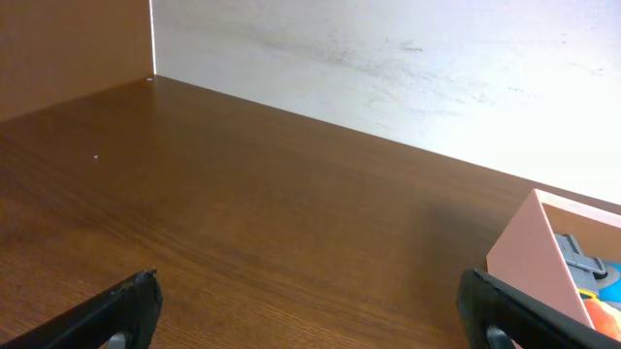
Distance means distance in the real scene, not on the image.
Euclidean distance point [68, 272] to point [193, 129] = 11.8in
Euclidean distance point [304, 47] to point [323, 123] = 5.8in
Euclidean distance point [527, 177] to point [521, 260] = 13.9in
point [193, 129] distance to camera = 20.6in
